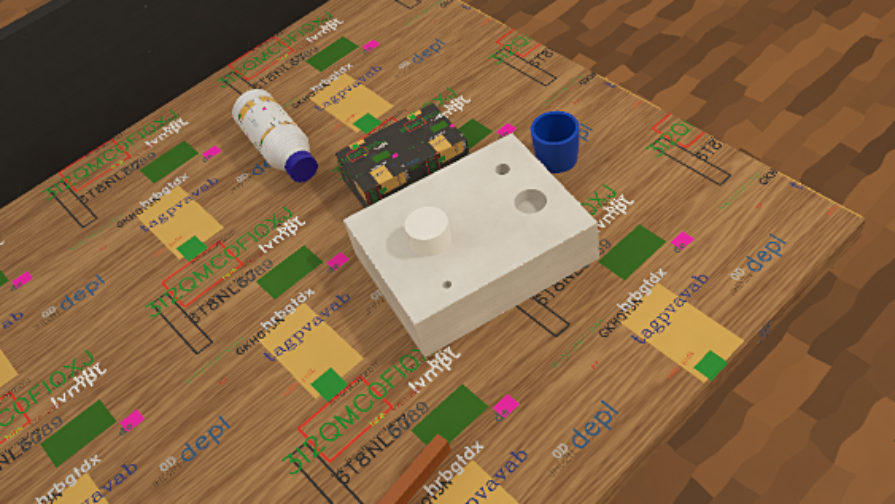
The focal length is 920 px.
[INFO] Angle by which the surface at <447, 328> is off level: 90°
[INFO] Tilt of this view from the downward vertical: 39°
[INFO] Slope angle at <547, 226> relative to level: 0°
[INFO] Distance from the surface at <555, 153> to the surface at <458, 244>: 14.9 cm
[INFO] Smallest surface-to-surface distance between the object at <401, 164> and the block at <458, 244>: 2.8 cm
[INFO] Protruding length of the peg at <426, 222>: 2.3 cm
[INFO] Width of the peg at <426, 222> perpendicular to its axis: 3.7 cm
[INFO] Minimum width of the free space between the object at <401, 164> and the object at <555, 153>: 6.3 cm
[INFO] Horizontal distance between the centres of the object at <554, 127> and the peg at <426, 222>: 17.6 cm
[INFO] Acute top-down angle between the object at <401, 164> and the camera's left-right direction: 31°
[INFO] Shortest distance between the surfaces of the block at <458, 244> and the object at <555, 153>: 1.6 cm
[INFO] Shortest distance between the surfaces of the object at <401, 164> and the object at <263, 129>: 2.2 cm
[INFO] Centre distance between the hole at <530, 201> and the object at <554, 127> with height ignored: 10.2 cm
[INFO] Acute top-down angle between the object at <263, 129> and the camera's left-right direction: 56°
